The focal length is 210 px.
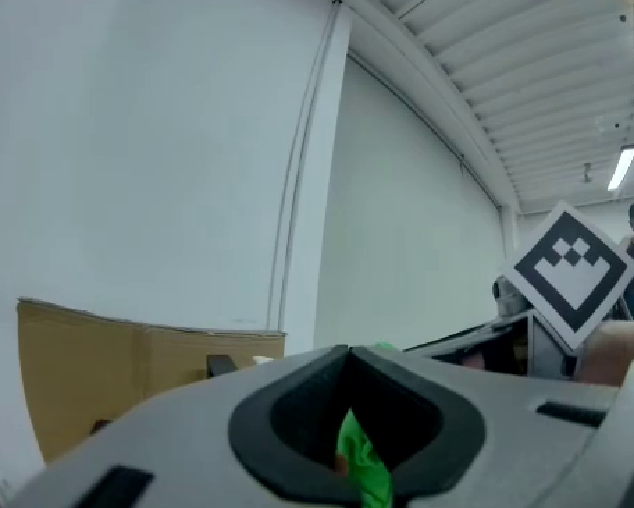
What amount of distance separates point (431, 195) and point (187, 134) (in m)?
1.536

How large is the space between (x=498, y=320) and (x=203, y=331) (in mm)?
489

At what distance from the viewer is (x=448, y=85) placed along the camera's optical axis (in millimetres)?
1311

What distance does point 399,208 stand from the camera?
115.4cm

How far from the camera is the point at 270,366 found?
8.5 cm

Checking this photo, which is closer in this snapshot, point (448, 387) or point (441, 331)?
point (448, 387)

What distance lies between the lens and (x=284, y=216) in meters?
0.565

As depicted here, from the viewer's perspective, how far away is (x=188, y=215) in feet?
1.471

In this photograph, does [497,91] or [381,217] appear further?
[497,91]

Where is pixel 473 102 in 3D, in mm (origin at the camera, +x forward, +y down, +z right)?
(1498, -1595, 1575)

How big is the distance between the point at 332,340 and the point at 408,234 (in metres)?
0.759

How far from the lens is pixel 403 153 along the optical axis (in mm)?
1261

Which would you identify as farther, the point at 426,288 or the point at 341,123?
the point at 426,288

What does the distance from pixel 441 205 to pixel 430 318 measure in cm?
90.1

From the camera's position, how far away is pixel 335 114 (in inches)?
26.44

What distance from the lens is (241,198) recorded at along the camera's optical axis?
517 millimetres

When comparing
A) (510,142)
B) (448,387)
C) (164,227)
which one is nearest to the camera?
(448,387)

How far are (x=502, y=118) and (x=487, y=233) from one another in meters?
1.432

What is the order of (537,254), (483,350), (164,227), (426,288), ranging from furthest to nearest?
(426,288)
(164,227)
(483,350)
(537,254)

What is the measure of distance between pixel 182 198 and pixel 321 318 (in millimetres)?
620

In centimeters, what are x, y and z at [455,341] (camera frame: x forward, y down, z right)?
(12.4, 6.5, 9.7)

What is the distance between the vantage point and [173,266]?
1.386 feet

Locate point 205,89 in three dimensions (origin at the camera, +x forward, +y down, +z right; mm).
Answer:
(470, -450, -330)
